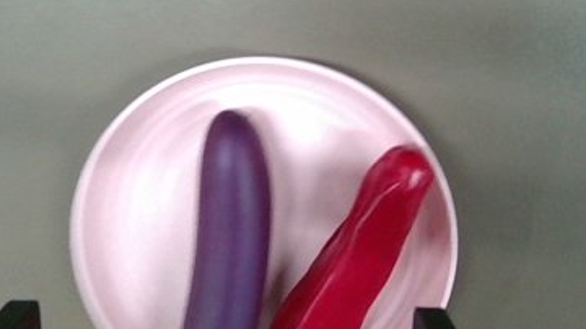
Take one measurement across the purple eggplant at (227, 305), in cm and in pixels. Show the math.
Real size ≈ 3.4 cm
Endpoints: (190, 299), (259, 311)
Size in the image = √((259 - 190)² + (311 - 299)²) = 70 px
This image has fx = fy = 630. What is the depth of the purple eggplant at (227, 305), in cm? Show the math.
Distance = focal length · real size / size in the image = 630 · 3.4 / 70 = 30.6 cm
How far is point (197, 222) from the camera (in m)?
0.31
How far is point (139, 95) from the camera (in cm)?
34.0
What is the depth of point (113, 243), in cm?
34.3
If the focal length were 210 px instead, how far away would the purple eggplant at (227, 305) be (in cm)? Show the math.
Distance = focal length · real size / size in the image = 210 · 3.4 / 70 = 10.2 cm
